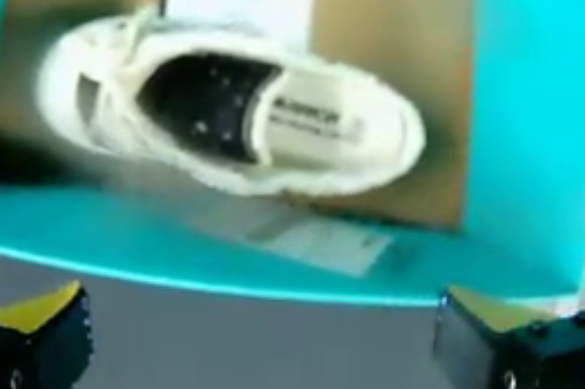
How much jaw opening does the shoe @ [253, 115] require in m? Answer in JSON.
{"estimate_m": 0.082}
